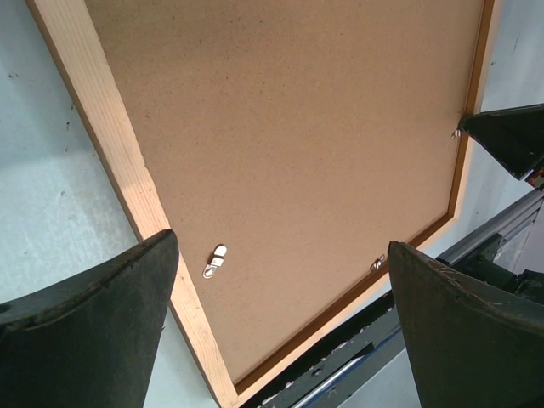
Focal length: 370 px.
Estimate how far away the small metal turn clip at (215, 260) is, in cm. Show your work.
Real size: about 2.5 cm
Edges: (207, 278), (224, 245)
Apparent size = sqrt((224 - 207)^2 + (278 - 245)^2) = 37 px
Depth = focal length * real size / apparent size = 370 * 2.5 / 37 = 25.0 cm
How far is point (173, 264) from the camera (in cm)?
14.8
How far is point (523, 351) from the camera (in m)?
0.065
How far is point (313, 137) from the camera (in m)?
0.245
